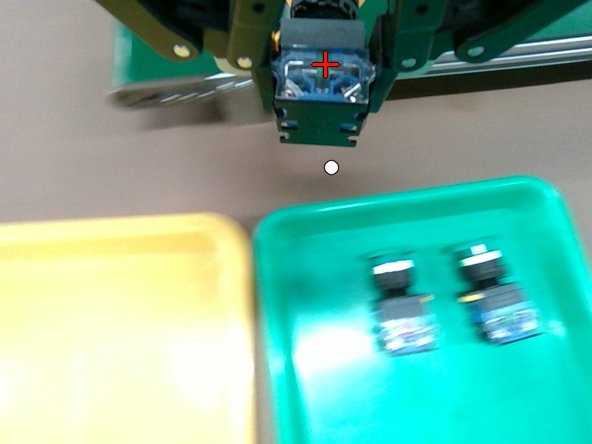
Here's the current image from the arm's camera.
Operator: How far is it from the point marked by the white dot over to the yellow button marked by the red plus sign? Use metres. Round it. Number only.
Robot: 0.21
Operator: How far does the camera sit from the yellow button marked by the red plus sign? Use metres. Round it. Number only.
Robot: 0.12
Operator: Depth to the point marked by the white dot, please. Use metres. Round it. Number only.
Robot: 0.33
